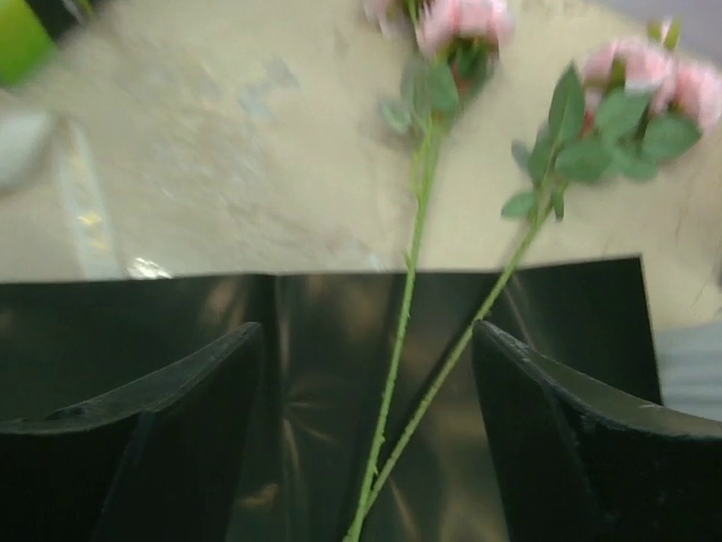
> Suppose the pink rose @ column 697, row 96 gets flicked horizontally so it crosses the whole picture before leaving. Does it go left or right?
Left.
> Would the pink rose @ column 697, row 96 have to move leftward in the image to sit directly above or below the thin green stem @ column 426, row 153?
Yes.
